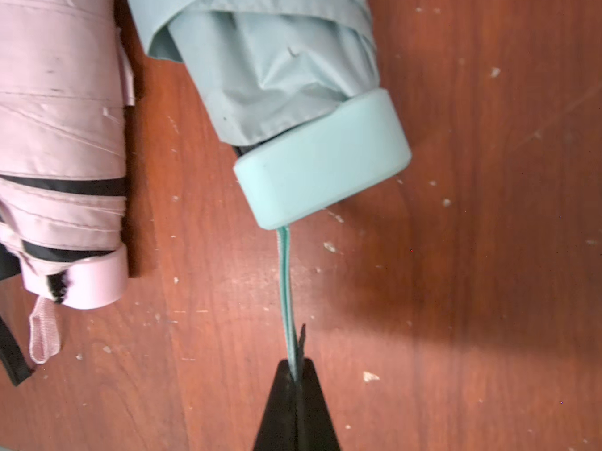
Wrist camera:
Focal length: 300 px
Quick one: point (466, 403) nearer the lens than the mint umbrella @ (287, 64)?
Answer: No.
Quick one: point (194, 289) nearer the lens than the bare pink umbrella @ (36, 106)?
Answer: No.
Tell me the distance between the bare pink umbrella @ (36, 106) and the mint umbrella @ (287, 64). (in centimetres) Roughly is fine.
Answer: 9 cm.
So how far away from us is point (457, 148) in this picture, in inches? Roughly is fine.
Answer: 4 in.
